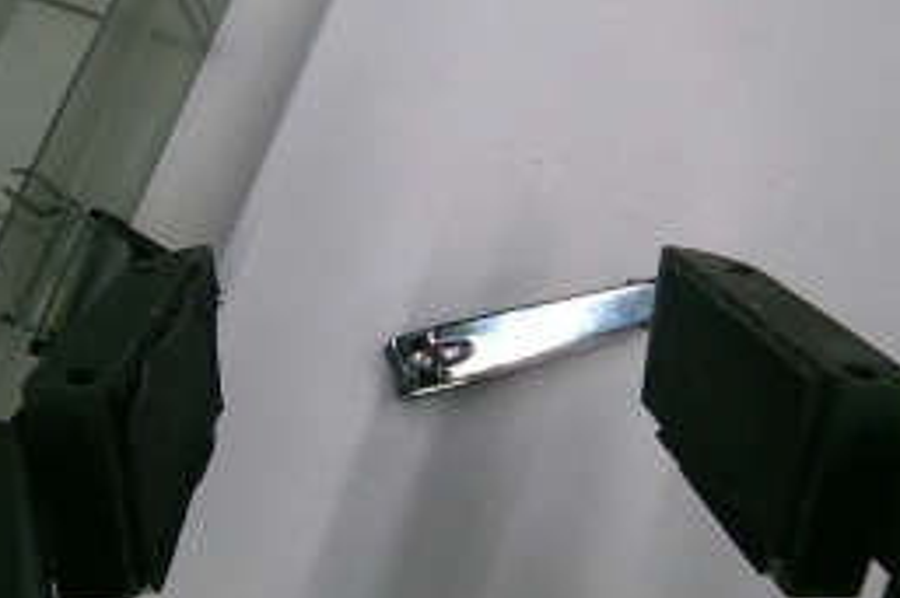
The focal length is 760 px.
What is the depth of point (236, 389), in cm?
14.9
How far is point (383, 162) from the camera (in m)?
0.157
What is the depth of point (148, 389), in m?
0.074
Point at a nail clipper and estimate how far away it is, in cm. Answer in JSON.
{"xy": [516, 337], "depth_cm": 14.4}
